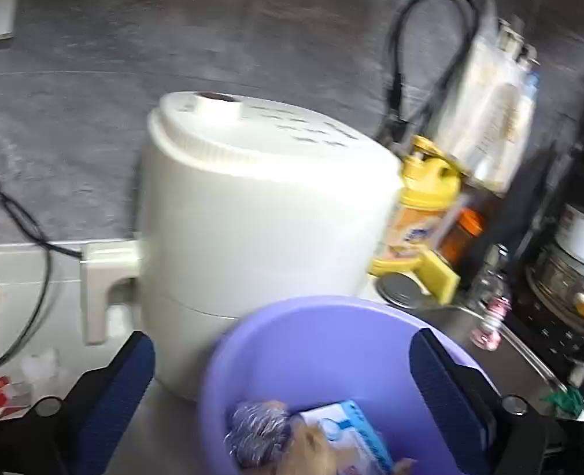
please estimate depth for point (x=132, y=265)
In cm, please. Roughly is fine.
29
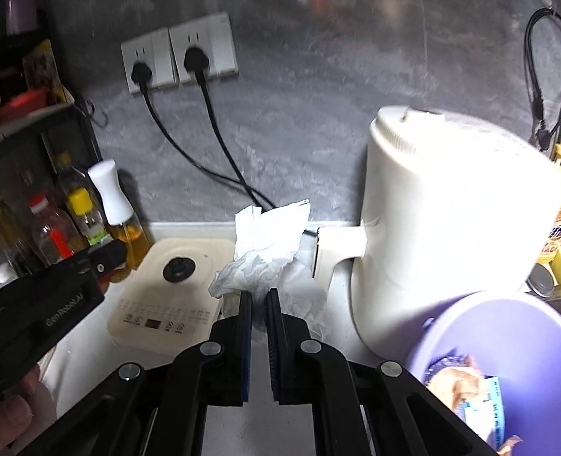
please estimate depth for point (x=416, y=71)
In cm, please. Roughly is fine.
28
